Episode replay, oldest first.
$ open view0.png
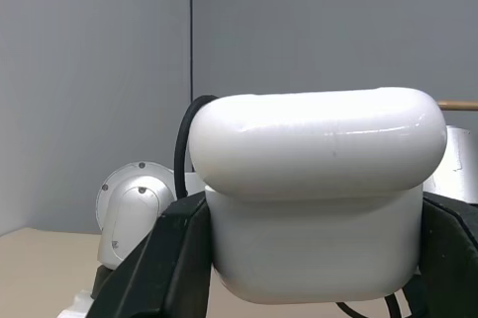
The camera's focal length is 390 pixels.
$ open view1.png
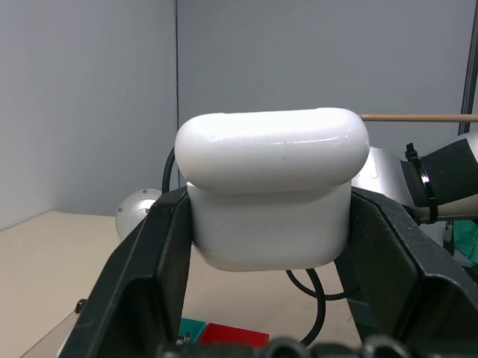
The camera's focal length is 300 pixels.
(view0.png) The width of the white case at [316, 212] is 4.7 cm.
